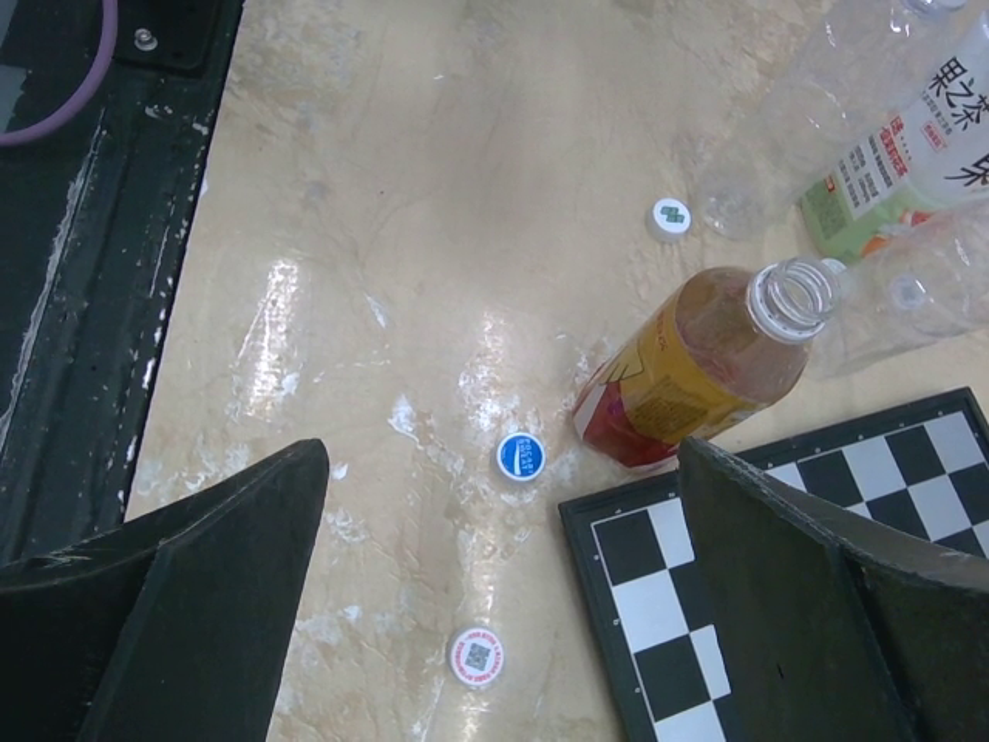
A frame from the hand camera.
1. Would you say the bottle at (x=722, y=351) is farther from the viewer than the chessboard at (x=904, y=467), or closer to the viewer?
closer
2. Imagine someone sliding the white cap at (x=668, y=220) over to the chessboard at (x=904, y=467). Right or left, in the image?
right
3. In the picture, does the path from the bottle at (x=722, y=351) to the chessboard at (x=904, y=467) go down or up?
down
4. what's the camera-frame offset from the blue cap at (x=519, y=455) to the bottle at (x=722, y=351) (left/right, up/down, forward/back)?
3.1 inches to the right, 2.2 inches up, 4.4 inches back
